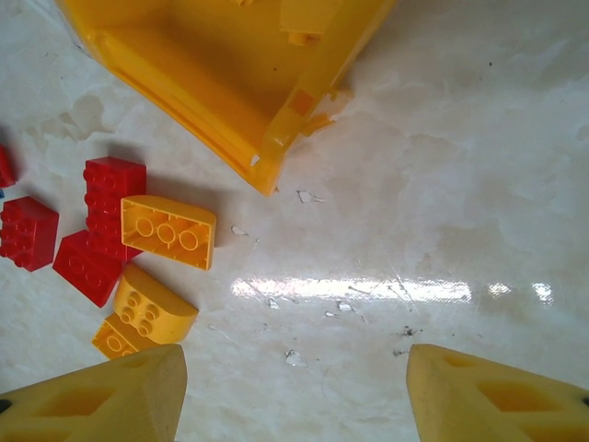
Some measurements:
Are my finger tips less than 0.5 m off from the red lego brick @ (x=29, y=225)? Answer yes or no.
Yes
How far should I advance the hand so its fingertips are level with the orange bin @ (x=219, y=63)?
0.148 m or so.
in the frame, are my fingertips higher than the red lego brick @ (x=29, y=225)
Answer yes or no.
No.
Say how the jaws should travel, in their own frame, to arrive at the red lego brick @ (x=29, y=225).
You'd move 0.193 m left, 0.042 m down and 0.168 m forward.
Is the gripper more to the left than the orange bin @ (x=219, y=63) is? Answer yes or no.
No
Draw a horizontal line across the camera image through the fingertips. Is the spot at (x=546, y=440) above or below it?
In the camera image, the spot at (x=546, y=440) is below the fingertips.
